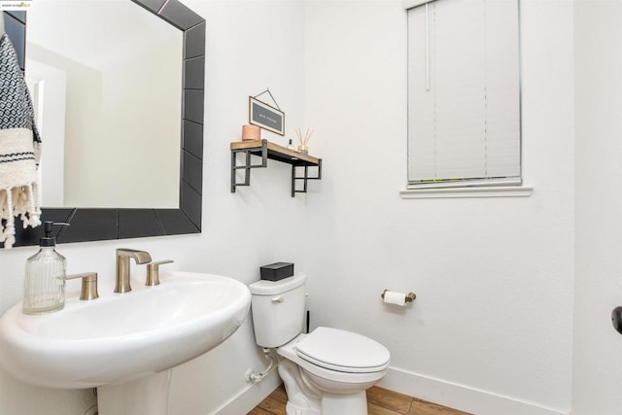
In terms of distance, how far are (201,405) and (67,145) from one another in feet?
3.70

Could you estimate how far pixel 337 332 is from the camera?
5.21 feet

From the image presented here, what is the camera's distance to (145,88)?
43.3 inches

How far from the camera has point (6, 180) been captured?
0.63 meters

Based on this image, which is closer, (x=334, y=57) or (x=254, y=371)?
(x=254, y=371)

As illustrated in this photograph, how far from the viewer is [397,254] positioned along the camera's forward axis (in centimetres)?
176

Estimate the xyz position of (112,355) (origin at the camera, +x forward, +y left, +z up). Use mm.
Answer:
(553, 369, -274)

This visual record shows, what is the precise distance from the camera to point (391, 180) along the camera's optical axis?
1.79m

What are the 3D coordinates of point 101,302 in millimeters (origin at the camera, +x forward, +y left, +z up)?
(813, 572, -260)

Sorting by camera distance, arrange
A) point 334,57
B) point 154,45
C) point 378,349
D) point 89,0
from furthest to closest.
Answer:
point 334,57
point 378,349
point 154,45
point 89,0

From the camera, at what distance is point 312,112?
2064mm

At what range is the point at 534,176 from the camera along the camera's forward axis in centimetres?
145

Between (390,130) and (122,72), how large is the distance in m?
1.36

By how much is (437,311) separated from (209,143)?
1.48 metres

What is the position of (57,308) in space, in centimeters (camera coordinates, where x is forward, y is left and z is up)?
(73, 62, -25)

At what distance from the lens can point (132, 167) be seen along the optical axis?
3.46ft

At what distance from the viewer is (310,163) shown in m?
1.87

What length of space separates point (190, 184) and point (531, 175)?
159 cm

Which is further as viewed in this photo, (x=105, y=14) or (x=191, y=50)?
(x=191, y=50)

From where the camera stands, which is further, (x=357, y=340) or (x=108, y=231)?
(x=357, y=340)

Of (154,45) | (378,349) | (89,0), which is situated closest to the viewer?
(89,0)

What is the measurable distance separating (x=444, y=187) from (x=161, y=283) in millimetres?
1446

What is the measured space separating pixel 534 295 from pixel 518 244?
0.25 meters
